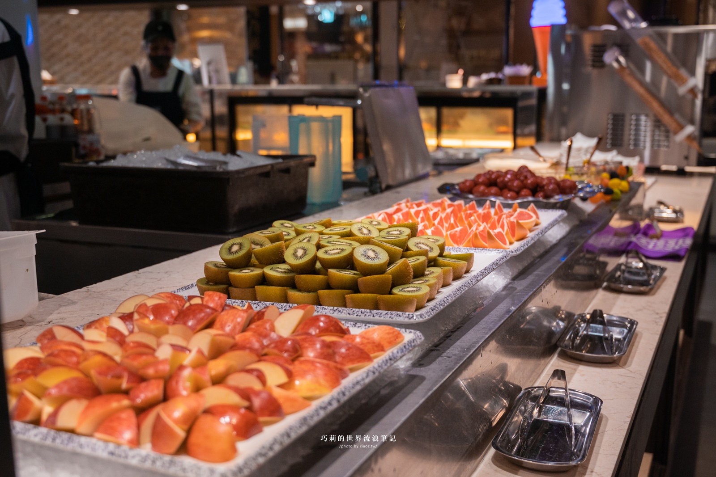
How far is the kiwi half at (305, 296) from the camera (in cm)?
117.6
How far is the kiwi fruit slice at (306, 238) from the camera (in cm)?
129.4
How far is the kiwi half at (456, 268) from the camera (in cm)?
133.3
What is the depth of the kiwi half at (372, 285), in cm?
114.1
